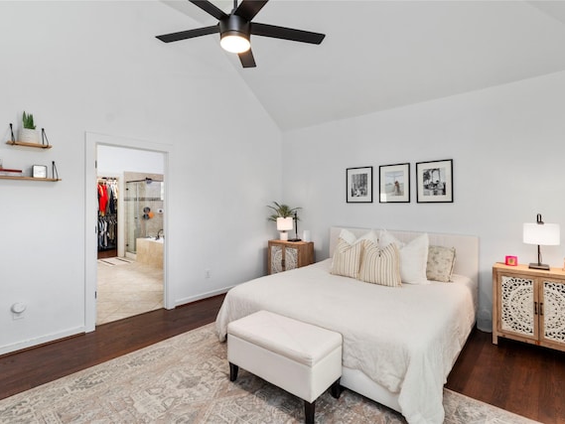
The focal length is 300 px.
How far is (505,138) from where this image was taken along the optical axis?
330 centimetres

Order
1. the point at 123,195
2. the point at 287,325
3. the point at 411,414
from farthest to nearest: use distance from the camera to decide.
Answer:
1. the point at 123,195
2. the point at 287,325
3. the point at 411,414

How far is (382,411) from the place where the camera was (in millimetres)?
2005

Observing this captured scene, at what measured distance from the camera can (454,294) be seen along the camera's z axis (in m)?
2.78

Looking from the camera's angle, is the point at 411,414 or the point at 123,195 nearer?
the point at 411,414

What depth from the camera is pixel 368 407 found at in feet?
6.71

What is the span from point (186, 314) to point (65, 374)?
147 centimetres

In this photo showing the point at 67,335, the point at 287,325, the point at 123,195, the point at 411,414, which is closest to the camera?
the point at 411,414

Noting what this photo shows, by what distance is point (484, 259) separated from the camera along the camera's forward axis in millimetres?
3450

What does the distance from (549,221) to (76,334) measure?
5048 mm

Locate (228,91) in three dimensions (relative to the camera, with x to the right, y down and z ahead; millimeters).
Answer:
(-829, -1857, 4675)

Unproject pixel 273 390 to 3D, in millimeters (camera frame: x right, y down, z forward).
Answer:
(-66, 1317, 2231)

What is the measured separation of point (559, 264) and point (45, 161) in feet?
17.1

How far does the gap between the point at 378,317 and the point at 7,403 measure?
2652 mm

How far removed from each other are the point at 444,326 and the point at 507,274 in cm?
126

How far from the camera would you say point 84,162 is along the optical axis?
10.7 ft

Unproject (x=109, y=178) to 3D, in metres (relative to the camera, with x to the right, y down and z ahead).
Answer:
(-4.33, -0.85, 7.61)

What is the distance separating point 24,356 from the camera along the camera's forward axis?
109 inches

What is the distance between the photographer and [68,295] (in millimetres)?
3177

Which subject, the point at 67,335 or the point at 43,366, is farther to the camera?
the point at 67,335

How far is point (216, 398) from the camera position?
214 cm

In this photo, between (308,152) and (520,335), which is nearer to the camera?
(520,335)

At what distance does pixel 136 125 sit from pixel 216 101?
1313 mm
